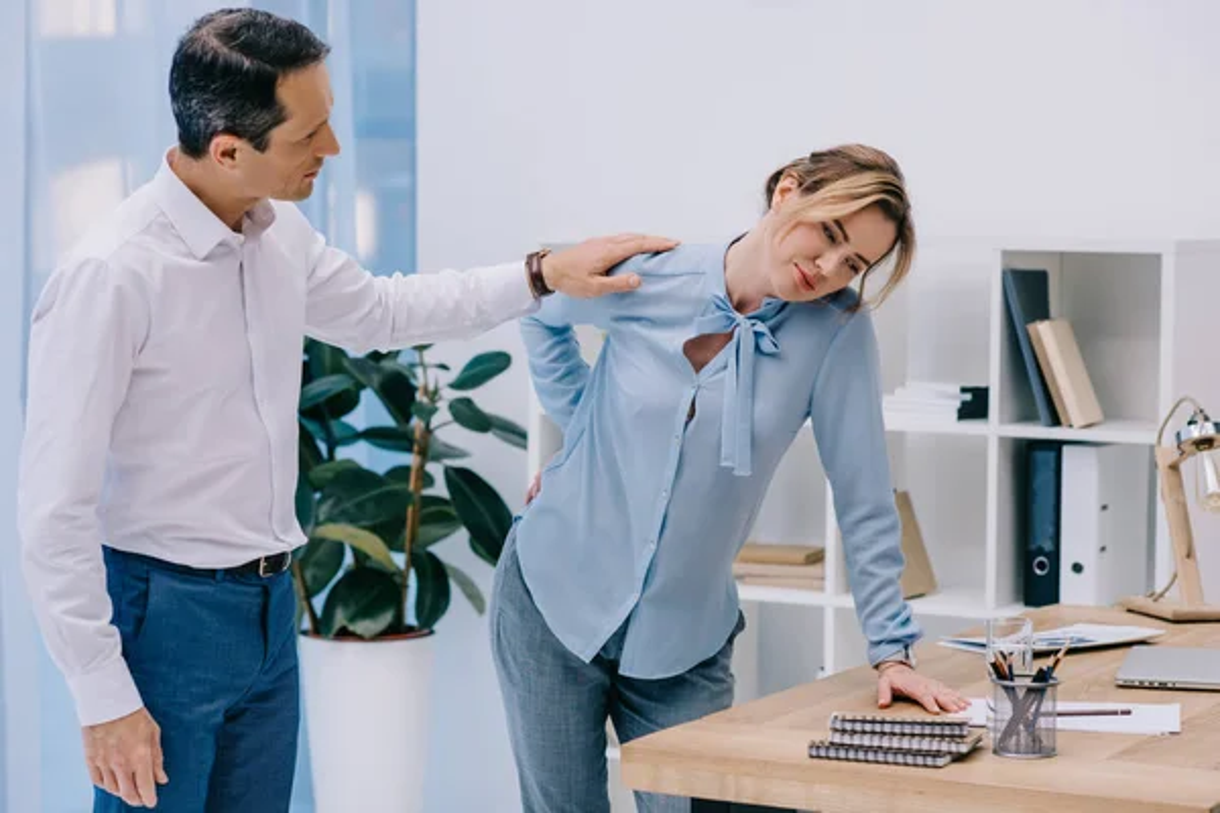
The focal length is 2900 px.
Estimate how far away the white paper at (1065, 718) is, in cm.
333.9
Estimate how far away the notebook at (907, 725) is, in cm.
312.8
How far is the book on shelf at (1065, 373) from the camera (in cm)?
571.6
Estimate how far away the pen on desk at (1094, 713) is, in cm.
339.0
